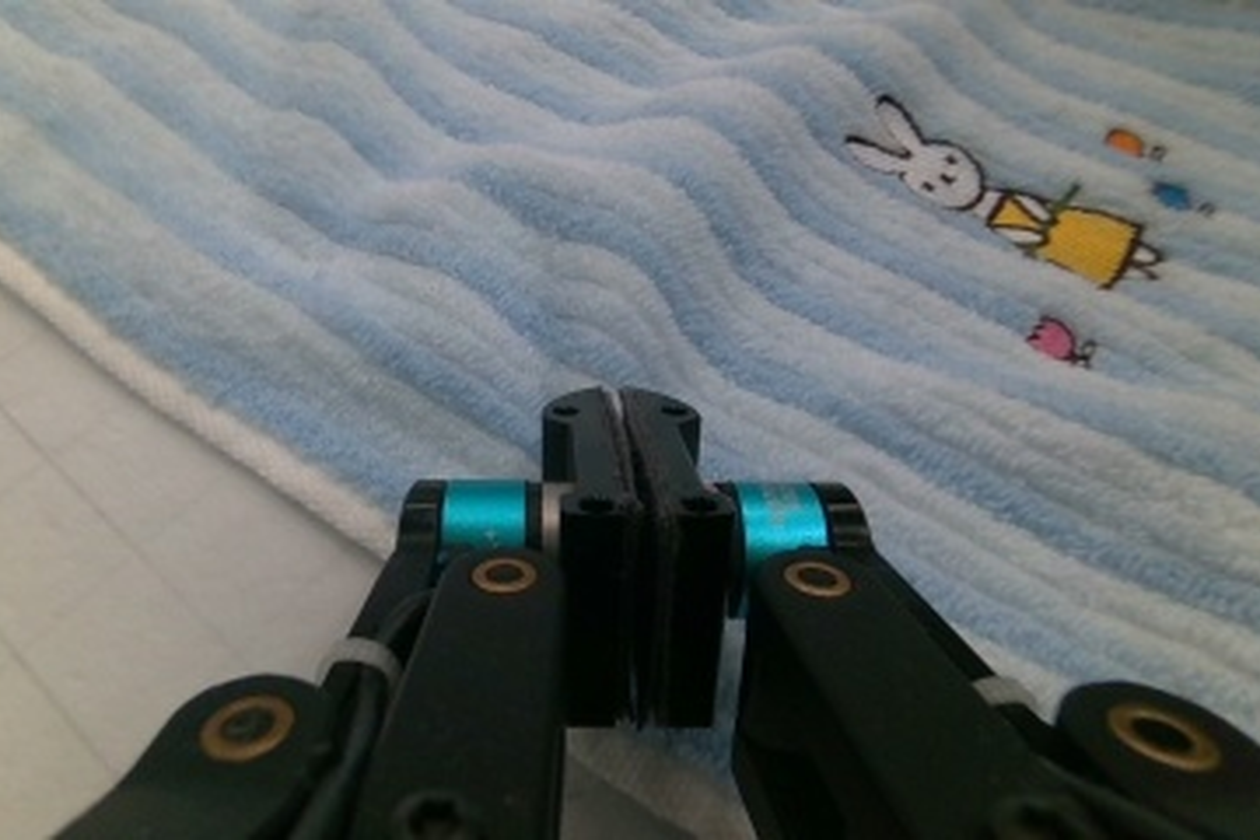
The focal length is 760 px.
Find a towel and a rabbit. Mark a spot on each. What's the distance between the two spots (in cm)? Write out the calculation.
Towel: pixel (887, 222), depth ≈ 15.1 cm
Rabbit: pixel (1076, 236), depth ≈ 14.9 cm
Gap across the image ≈ 3.7 cm
Depth gap = 15.1 − 14.9 = 0.2 cm
Straight-line distance = √(gap across the image² + depth gap²) = √(3.7² + 0.2²) = 3.7 cm
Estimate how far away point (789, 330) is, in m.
0.14
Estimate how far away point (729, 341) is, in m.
0.14
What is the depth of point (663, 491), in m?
0.08
